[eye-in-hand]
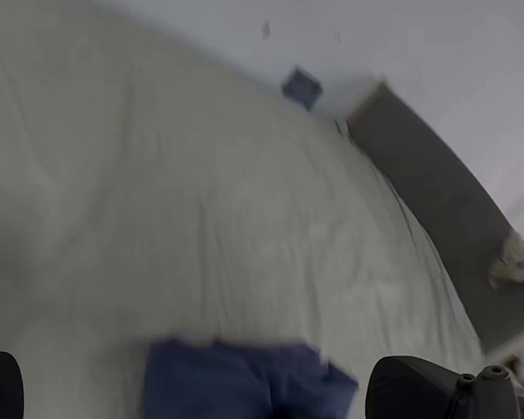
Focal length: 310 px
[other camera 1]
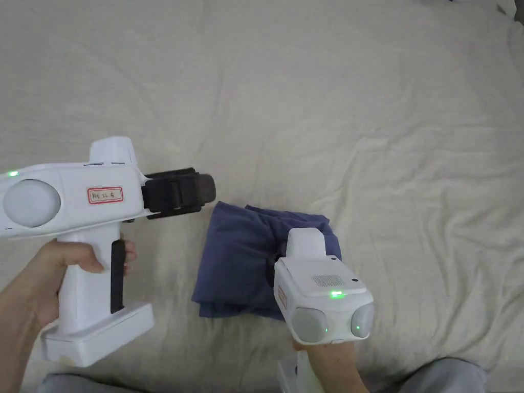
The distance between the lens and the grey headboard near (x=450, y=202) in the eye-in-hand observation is 95.5 centimetres.
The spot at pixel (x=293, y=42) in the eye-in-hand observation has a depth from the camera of 109.7 centimetres.
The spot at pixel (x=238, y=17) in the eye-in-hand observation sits 95.3 centimetres from the camera.
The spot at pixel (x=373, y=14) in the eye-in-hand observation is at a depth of 108.7 centimetres.
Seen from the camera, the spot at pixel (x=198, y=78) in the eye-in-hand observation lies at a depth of 66.6 centimetres.
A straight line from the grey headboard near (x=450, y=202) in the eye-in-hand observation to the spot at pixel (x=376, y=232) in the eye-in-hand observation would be 41.6 centimetres long.
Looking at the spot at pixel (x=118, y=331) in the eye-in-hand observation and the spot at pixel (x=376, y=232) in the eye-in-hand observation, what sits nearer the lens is the spot at pixel (x=118, y=331) in the eye-in-hand observation.
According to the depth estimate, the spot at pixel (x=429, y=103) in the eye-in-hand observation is 160.0 centimetres from the camera.
